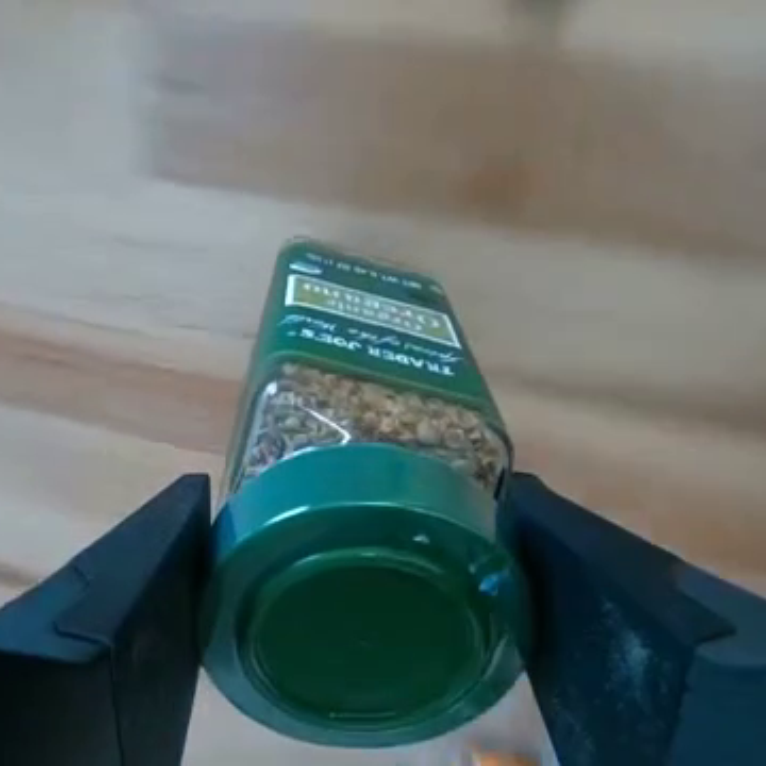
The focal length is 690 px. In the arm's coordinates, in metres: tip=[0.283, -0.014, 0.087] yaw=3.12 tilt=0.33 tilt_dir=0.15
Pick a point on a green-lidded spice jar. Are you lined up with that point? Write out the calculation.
Green-lidded spice jar: pixel (367, 479)
Going straight down, the gripper lands at: (356, 502)
Offset right in the image ~ 0.006 m
Offset up in the image ~ 0.017 m
Image right, in the arm's axes = (cos(yaw), sin(yaw)) = (cos(3.12), sin(3.12)) = (-1.000, 0.022)
Image up, in the arm's axes = (-sin(yaw), cos(yaw)) = (-0.022, -1.000)
Move = offset right * image right + offset up * image up = 0.006 * (-1.000, 0.022) + 0.017 * (-0.022, -1.000) = (-0.006, -0.017) m
Target = tip + move = (0.283, -0.014) + (-0.006, -0.017) = (0.277, -0.031) m
Length of the move = sqrt((-0.006)**2 + (-0.017)**2) = 0.018 m
Lined up (within 0.02 m)? 0.018 < 0.02, so yes
